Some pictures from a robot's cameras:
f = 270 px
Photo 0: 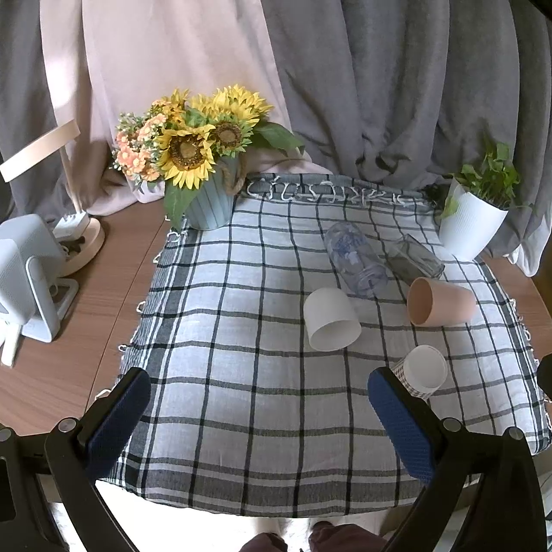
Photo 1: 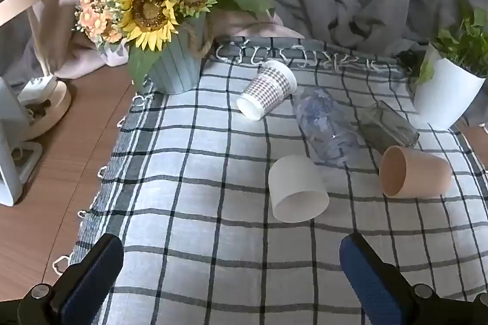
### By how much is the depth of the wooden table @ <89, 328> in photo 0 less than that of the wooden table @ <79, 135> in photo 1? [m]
0.065

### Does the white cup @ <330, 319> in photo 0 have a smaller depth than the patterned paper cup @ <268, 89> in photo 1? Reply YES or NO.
YES

